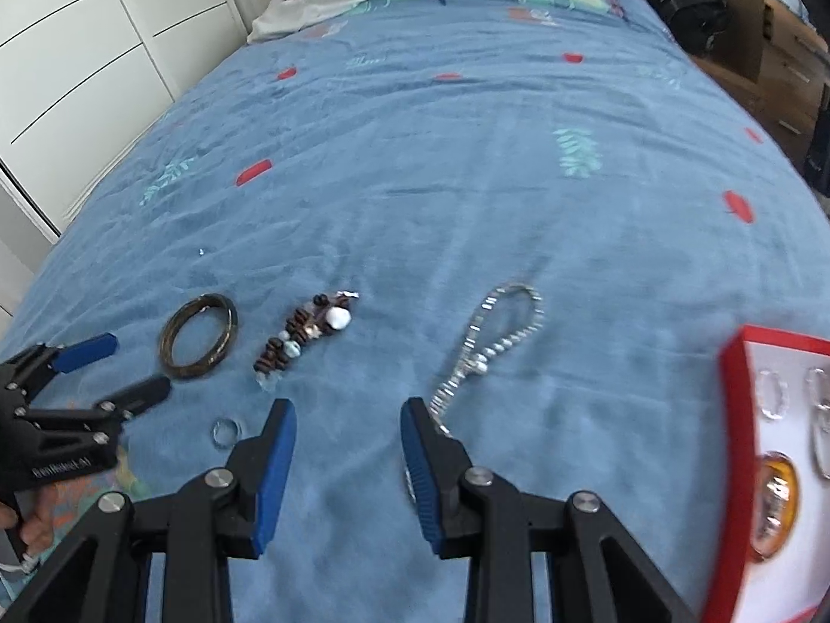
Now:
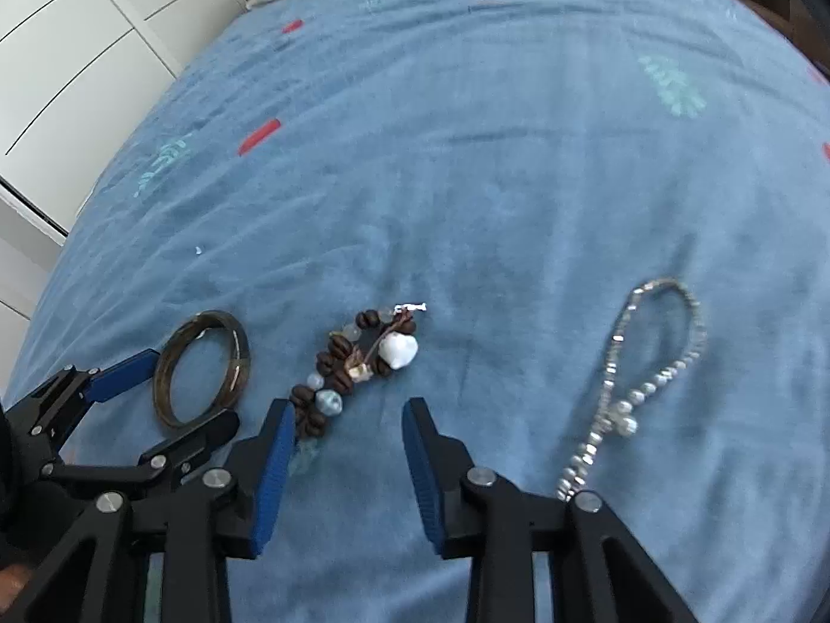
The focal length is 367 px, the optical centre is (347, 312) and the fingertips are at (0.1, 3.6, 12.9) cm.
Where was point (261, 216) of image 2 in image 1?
[251, 232]
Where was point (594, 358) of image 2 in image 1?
[460, 327]
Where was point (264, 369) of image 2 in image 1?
[248, 331]
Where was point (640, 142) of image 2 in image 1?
[527, 196]
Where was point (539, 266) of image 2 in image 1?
[430, 273]
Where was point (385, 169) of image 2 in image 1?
[342, 209]
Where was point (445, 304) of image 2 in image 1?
[369, 293]
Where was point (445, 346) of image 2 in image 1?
[366, 317]
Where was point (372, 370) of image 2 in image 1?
[320, 330]
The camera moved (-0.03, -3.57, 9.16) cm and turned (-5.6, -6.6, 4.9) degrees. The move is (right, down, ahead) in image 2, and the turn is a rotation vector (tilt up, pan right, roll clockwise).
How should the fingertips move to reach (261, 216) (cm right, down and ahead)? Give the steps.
Same point in image 1: (251, 232)
Lens distortion: small
With the camera's turn undone = (251, 232) rotated by (5.6, 6.6, -4.9) degrees = (285, 203)
Disparity in x = 285 − 261 = 24 px
Pixels from centre = 285 − 347 = -62 px
Depth = (focal length × move right − pixels from centre × move ahead) ÷ disparity = (367 × (-0.03) − (-62) × 9.16) ÷ 24 = (-11.01 − (-567.92)) ÷ 24 = 556.91 ÷ 24 = 23.2 cm
Right of the camera ≈ -5.7 cm
Down from the camera ≈ -6.3 cm
From the fingertips = (right, down, depth) − fingertips = (-5.7, -6.3, 23.2) − (0.1, 3.6, 12.9) = (-5.8, -9.9, 10.3) cm
Between the fingers? no
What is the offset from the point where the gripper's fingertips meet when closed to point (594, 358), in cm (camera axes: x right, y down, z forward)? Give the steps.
Same point in image 1: (460, 327)
Lens distortion: too large to triangulate
Depth ≈ 11.3 cm
Right of the camera ≈ 9.1 cm
Down from the camera ≈ 1.7 cm
From the fingertips = (right, down, depth) − fingertips = (9.1, 1.7, 11.3) − (0.1, 3.6, 12.9) = (9.0, -1.9, -1.6) cm
Between the fingers? no
